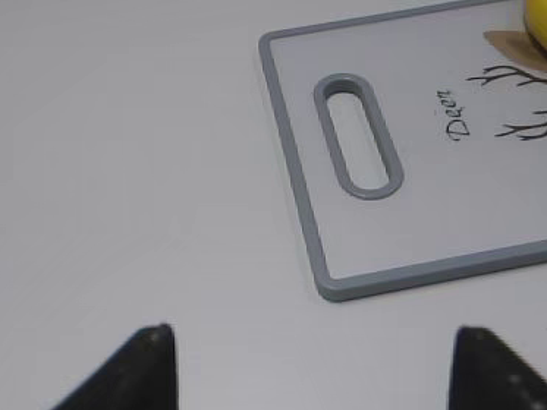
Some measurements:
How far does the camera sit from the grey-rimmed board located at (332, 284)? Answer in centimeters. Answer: Approximately 38.4 cm.
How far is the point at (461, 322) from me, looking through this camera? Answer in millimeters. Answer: It's 373 mm away.
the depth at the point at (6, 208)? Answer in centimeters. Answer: I'd say 44.4 cm.
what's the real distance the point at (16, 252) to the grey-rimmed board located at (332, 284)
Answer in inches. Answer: Approximately 7.2 in.
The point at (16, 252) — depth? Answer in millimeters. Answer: Somewhere near 423 mm.
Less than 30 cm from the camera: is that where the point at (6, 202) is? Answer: nope
